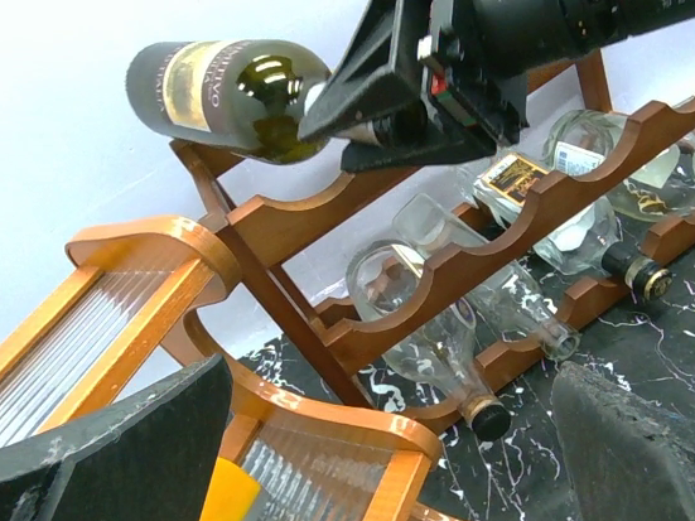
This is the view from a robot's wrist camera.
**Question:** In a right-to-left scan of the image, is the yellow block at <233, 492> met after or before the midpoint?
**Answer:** After

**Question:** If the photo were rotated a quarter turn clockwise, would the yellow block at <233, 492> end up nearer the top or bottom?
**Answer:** Top

